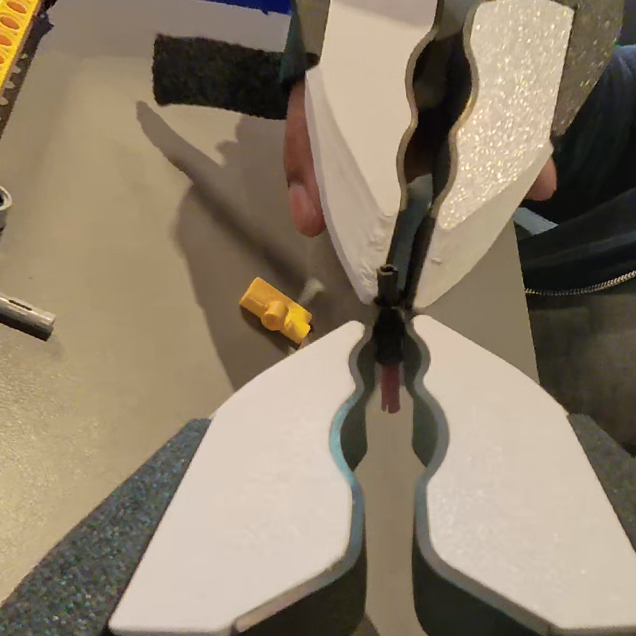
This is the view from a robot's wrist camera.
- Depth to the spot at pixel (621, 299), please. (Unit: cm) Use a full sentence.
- The distance from the camera to the spot at pixel (621, 299) is 27.8 centimeters.
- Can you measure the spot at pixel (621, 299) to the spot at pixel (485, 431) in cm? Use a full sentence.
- From the spot at pixel (621, 299) to the spot at pixel (485, 431) it is 23.4 centimeters.
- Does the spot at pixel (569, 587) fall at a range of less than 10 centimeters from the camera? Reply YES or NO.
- YES
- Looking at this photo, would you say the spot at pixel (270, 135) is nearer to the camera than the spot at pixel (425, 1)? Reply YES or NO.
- NO
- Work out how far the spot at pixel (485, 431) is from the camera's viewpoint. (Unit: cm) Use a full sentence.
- The image puts the spot at pixel (485, 431) at a depth of 8.7 centimeters.
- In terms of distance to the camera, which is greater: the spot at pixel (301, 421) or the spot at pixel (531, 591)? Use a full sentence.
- In this photo, of the spot at pixel (301, 421) and the spot at pixel (531, 591), the more distant one is the spot at pixel (301, 421).
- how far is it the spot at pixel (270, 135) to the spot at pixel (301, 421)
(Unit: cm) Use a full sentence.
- The distance from the spot at pixel (270, 135) to the spot at pixel (301, 421) is 19.0 centimeters.
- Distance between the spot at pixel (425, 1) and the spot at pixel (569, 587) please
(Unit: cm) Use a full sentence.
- The distance from the spot at pixel (425, 1) to the spot at pixel (569, 587) is 14.0 centimeters.
